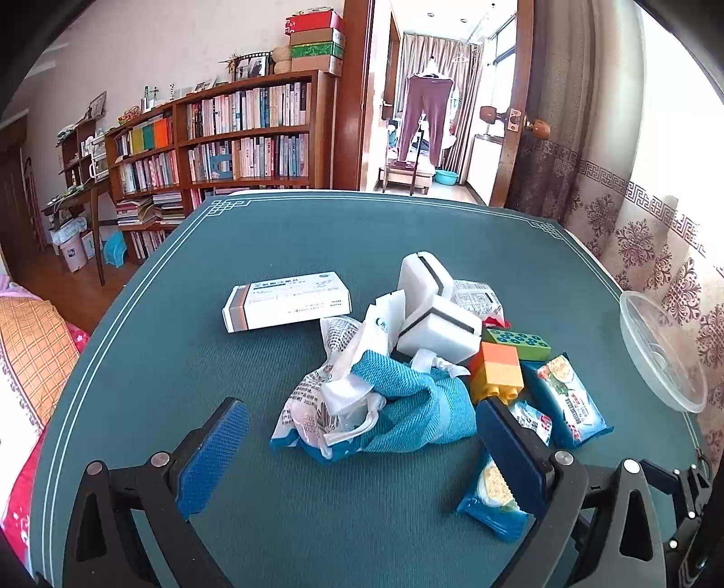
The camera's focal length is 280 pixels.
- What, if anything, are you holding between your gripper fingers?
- Nothing is gripped.
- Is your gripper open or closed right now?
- It's open.
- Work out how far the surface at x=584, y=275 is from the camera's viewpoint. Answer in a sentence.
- It's about 36.3 centimetres away.
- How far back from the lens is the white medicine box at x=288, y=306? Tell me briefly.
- Approximately 21.6 centimetres.
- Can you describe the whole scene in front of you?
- I'm looking at a table with a dark teal covering, where a pile of packets, a blue cloth, white blocks and colourful toy bricks sits near a white box. Behind it are wooden bookshelves full of books and an open doorway to a bright area with clothes hanging. A patterned curtain and a clear plastic bowl are on the right.
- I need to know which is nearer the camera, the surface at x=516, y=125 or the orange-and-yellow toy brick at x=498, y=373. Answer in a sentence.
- I'd say the orange-and-yellow toy brick at x=498, y=373.
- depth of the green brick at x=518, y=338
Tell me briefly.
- Around 22.3 centimetres.
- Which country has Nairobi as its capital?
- Kenya.
